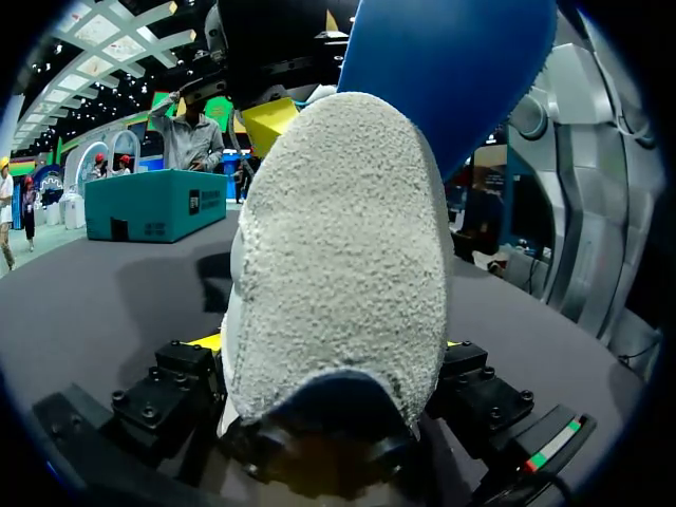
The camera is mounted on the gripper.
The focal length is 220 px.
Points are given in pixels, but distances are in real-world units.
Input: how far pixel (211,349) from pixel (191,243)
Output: ~14.5 inches.
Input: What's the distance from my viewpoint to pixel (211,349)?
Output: ~2.9 inches.
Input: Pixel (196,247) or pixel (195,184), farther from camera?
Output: Pixel (195,184).
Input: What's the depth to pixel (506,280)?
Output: ~36.3 inches.
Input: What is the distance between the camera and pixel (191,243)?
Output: ~14.4 inches.
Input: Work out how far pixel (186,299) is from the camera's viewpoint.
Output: ~7.2 inches.
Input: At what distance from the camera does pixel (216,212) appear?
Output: ~23.0 inches.
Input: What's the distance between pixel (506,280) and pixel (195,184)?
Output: ~54.2 inches.
